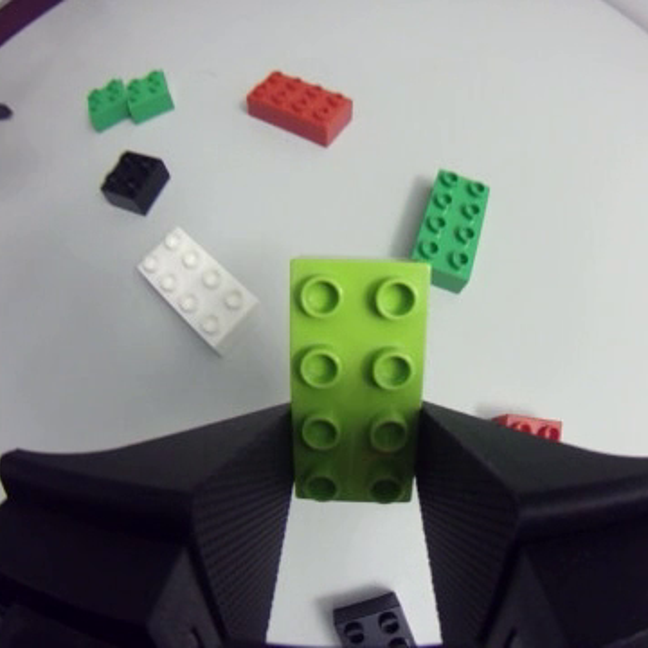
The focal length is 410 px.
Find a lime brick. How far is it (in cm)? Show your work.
Location: (360, 368)
Edge pixels: (291, 378), (422, 382)
Apparent span = √((422 - 291)² + (382 - 378)²) = 131 px
Physical span ≈ 3.2 cm
Depth = focal length · physical span / apparent span = 410 · 3.2 / 131 = 10.0 cm
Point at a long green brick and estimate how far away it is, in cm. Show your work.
Location: (452, 229)
Edge pixels: (422, 222), (478, 240)
Apparent span = √((478 - 422)² + (240 - 222)²) = 59 px
Physical span ≈ 3.1 cm
Depth = focal length · physical span / apparent span = 410 · 3.1 / 59 = 21.5 cm
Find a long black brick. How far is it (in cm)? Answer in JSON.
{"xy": [380, 618], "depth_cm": 14.5}
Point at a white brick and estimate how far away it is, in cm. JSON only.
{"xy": [204, 287], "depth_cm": 18.7}
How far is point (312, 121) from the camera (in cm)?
22.8
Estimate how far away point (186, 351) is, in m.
0.195
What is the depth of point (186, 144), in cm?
24.0
